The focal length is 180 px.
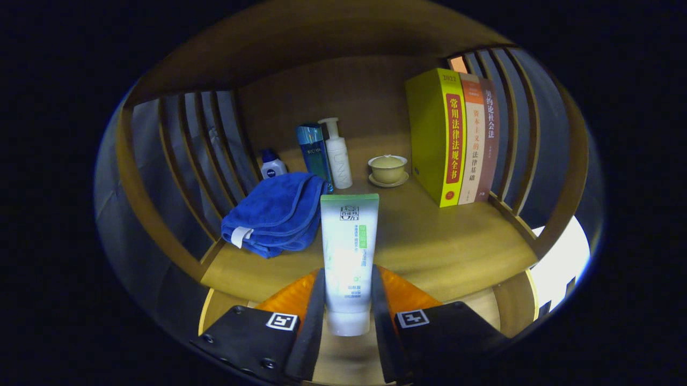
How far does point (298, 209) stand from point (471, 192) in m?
0.30

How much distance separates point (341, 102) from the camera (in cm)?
33.6

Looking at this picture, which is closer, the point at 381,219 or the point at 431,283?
the point at 431,283

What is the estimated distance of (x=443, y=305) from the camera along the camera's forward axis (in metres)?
0.06

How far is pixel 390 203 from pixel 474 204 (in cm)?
16.6

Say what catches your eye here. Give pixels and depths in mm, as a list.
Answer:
- saucer [395,184]: 356 mm
- tall blue bottle [314,153]: 342 mm
- folded blue towel [276,213]: 246 mm
- dark cap [269,154]: 377 mm
- white pump bottle [338,155]: 361 mm

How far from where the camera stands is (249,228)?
0.24m

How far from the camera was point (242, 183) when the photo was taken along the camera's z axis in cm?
36.3

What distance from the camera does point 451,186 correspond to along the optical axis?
0.26 meters

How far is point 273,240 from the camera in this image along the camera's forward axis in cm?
22.3

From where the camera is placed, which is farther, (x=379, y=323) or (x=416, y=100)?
(x=416, y=100)

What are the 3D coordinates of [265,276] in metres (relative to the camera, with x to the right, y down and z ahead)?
(-0.117, 0.125, 0.206)

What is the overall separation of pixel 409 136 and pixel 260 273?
43.3 centimetres

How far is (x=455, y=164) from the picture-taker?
23.9 centimetres

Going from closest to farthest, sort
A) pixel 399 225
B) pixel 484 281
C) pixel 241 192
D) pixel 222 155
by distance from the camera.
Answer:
1. pixel 484 281
2. pixel 399 225
3. pixel 222 155
4. pixel 241 192

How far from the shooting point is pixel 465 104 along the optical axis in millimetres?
179

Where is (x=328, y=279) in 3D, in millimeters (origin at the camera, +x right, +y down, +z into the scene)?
(-14, 66, 114)

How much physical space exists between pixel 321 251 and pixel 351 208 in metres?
0.15
